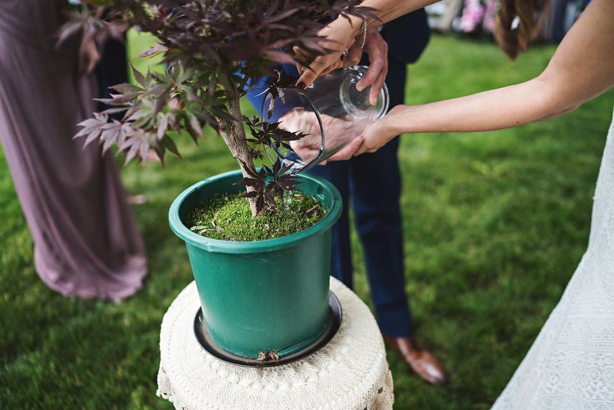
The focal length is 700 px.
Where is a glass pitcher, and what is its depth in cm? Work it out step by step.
Position in the image: (325, 116)
Endpoints: (268, 156), (385, 84)
Size in pixels = √((385 − 268)² + (156 − 84)²) = 137 px
Actual size ≈ 24.9 cm
Distance from the camera = focal length × actual size ÷ size in pixels = 700 × 24.9 ÷ 137 = 127.2 cm
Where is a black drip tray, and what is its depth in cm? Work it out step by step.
Position in the image: (282, 360)
Endpoints: (204, 348), (338, 329)
Size in pixels = √((338 − 204)² + (348 − 329)²) = 135 px
Actual size ≈ 25.8 cm
Distance from the camera = focal length × actual size ÷ size in pixels = 700 × 25.8 ÷ 135 = 133.8 cm
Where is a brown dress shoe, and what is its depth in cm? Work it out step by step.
Position in the image: (419, 359)
Endpoints: (382, 334), (446, 382)
Size in pixels = √((446 − 382)² + (382 − 334)²) = 80 px
Actual size ≈ 21.6 cm
Distance from the camera = focal length × actual size ÷ size in pixels = 700 × 21.6 ÷ 80 = 189.0 cm
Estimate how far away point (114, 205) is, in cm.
221.2
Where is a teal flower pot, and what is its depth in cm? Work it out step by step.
Position in the image: (260, 275)
Endpoints: (209, 178), (300, 348)
Size in pixels = √((300 − 209)² + (348 − 178)²) = 193 px
Actual size ≈ 34.4 cm
Distance from the camera = focal length × actual size ÷ size in pixels = 700 × 34.4 ÷ 193 = 124.8 cm
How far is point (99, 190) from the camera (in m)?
2.18
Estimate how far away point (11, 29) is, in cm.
181.4
